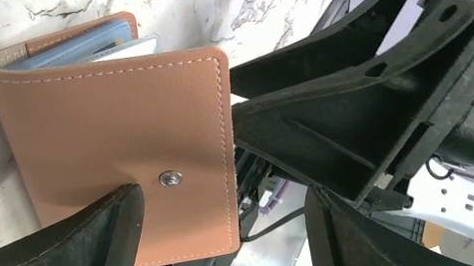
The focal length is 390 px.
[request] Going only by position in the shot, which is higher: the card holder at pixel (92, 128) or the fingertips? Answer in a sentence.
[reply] In the shot, the card holder at pixel (92, 128) appears higher than the fingertips.
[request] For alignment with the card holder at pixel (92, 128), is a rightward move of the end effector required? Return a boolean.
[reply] False
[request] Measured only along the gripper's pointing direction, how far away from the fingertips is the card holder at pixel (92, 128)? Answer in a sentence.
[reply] Measured along the approach axis, the fingertips are short of the card holder at pixel (92, 128) by 6 millimeters.
